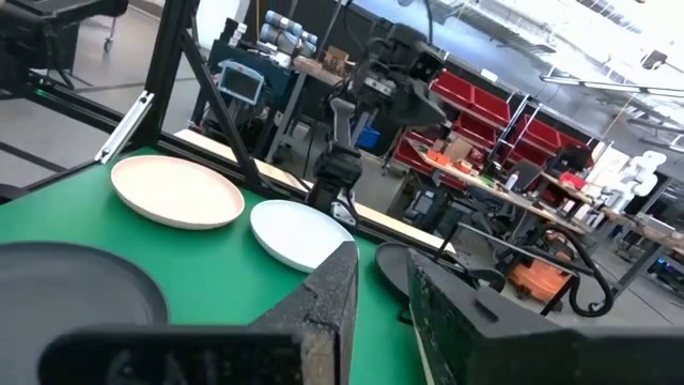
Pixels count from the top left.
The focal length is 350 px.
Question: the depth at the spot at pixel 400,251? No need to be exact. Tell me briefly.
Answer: The range from the camera to the spot at pixel 400,251 is 69 centimeters.

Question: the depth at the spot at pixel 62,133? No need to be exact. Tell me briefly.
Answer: The range from the camera to the spot at pixel 62,133 is 211 centimeters.

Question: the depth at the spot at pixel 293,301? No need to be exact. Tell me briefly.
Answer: The range from the camera to the spot at pixel 293,301 is 7 centimeters.

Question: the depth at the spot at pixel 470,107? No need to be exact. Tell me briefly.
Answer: The range from the camera to the spot at pixel 470,107 is 360 centimeters.

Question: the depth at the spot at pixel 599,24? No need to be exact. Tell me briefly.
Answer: The range from the camera to the spot at pixel 599,24 is 377 centimeters.

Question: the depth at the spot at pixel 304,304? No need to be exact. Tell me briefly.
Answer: The range from the camera to the spot at pixel 304,304 is 7 centimeters.

